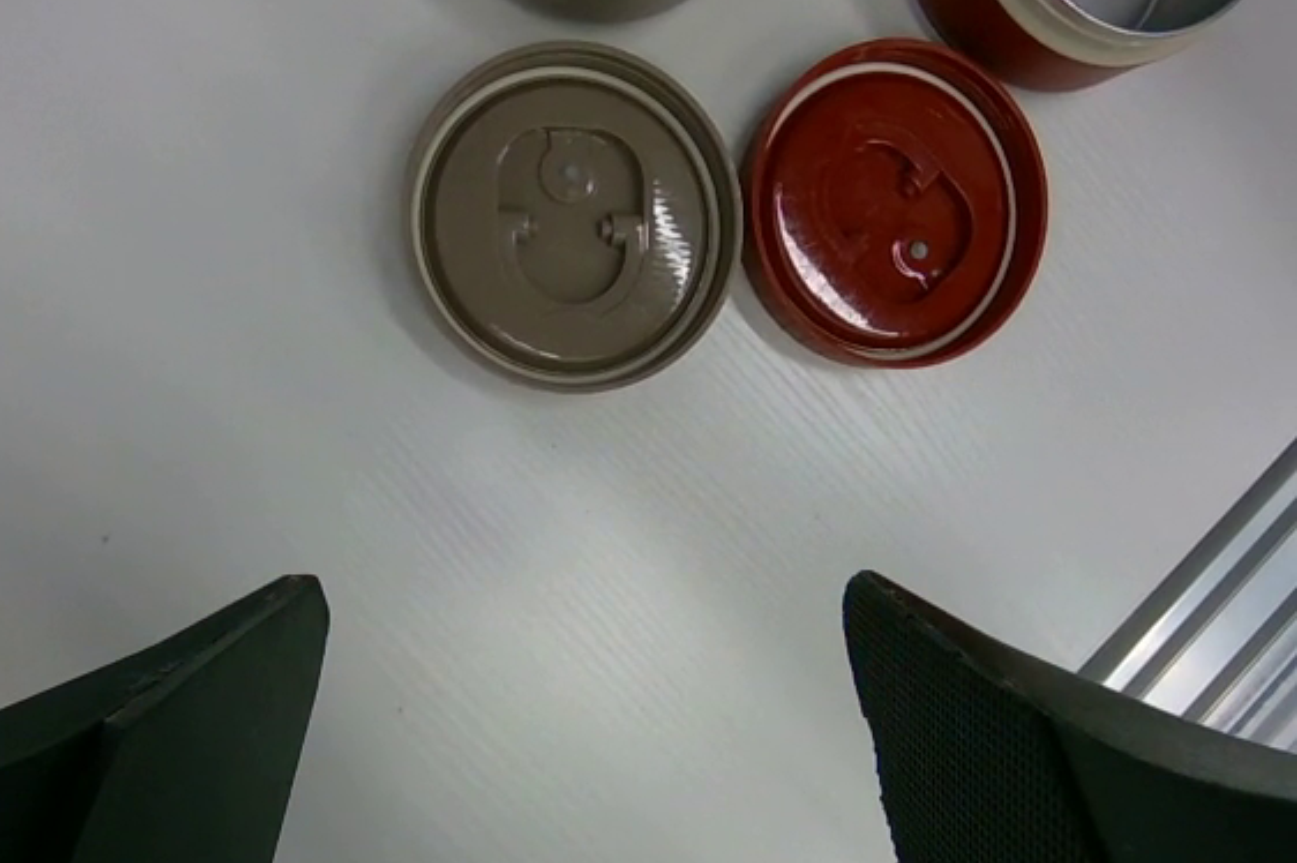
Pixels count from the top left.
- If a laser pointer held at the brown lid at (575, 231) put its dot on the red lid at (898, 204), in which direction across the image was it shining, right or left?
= right
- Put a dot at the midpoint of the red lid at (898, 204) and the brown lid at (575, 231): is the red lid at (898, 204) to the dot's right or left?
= right
